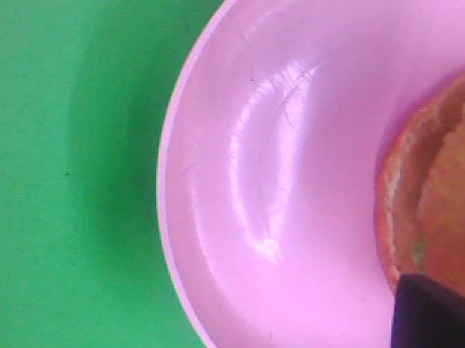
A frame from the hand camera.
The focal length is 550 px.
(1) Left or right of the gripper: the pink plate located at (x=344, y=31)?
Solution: right
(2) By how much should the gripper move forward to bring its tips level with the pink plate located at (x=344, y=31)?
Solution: 11.2 cm
